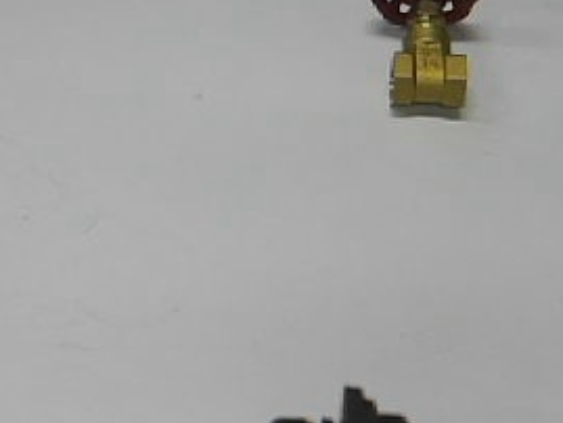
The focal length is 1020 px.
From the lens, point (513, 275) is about 40.5cm away.
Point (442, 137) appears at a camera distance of 45.9cm.
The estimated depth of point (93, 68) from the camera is 48.8cm.
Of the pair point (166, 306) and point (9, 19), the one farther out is point (9, 19).
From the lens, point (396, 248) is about 41.5cm away.
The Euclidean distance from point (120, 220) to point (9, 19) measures 14.6cm.
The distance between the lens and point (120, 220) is 42.4cm.
